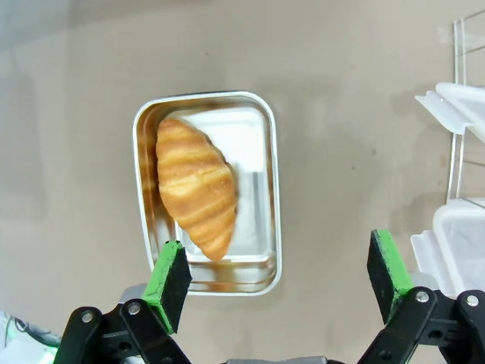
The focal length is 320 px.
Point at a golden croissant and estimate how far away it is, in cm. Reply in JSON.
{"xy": [196, 184], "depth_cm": 27.7}
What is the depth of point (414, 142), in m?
0.305
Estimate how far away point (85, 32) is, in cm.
30.7
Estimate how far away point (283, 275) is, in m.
0.337
